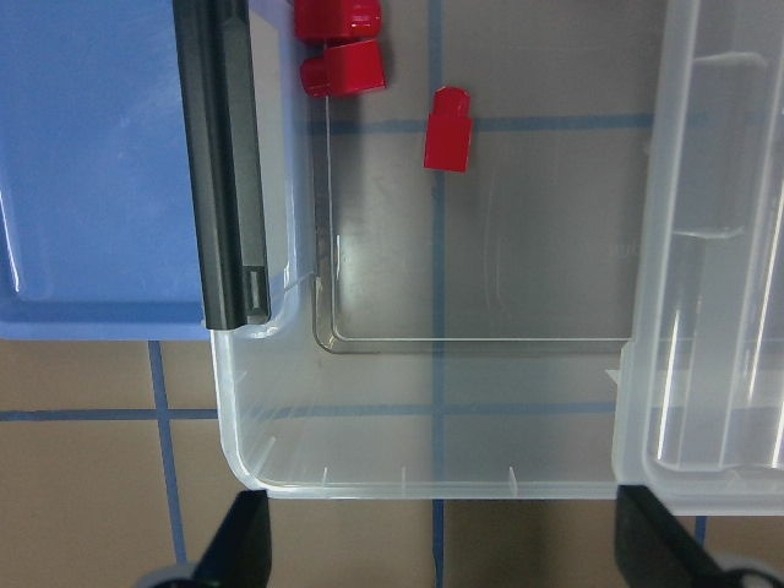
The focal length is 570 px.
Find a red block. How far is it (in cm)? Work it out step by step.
Pixel: (447, 141)
Edge pixels: (444, 169), (455, 88)
Size in the image = √((455 - 444)² + (169 - 88)²) = 82 px
Actual size ≈ 5.7 cm
Distance = focal length × actual size / size in the image = 570 × 5.7 / 82 = 39.6 cm
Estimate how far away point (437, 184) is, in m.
0.44
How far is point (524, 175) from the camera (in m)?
0.44
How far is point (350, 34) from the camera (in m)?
0.39
